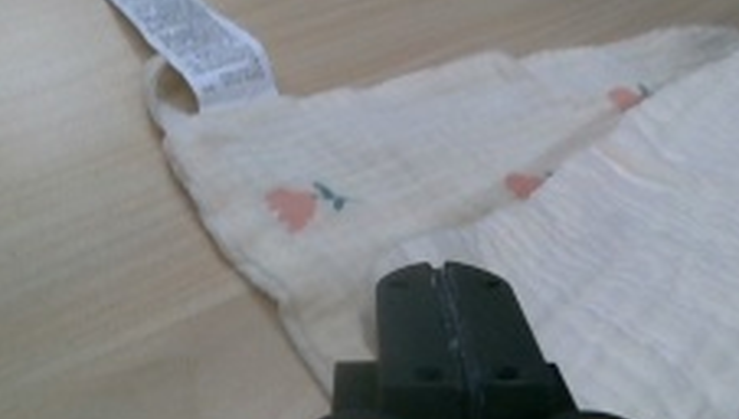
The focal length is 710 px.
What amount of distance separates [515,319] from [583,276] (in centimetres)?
11.7

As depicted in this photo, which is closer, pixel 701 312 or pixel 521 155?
pixel 701 312

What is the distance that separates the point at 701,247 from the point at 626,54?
133 mm

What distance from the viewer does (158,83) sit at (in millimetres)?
243

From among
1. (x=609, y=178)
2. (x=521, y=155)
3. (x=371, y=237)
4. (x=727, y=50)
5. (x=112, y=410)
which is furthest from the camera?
(x=727, y=50)

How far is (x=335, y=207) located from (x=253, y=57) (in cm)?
7.4

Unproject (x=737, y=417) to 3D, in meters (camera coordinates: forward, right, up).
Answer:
(0.171, 0.091, -0.051)

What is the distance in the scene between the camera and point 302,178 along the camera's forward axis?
0.225m

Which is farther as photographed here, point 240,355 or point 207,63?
point 207,63

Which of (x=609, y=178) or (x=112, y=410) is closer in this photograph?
(x=112, y=410)

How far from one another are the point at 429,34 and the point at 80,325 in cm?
18.8

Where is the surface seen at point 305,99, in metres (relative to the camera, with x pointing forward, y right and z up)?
(0.253, -0.022, 0.038)

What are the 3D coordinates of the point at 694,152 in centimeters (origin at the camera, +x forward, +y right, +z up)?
(24.4, 11.1, 1.9)

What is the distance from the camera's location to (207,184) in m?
0.215

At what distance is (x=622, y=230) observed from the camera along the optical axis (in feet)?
0.719

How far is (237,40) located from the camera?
10.40 inches

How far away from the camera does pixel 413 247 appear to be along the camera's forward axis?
0.677ft

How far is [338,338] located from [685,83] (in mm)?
170

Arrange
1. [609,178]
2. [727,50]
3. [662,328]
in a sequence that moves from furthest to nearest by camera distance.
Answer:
1. [727,50]
2. [609,178]
3. [662,328]

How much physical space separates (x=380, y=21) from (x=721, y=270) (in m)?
0.164

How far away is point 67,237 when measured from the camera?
0.191 meters

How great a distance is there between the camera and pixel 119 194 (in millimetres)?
205

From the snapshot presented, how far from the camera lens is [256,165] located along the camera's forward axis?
0.225 meters
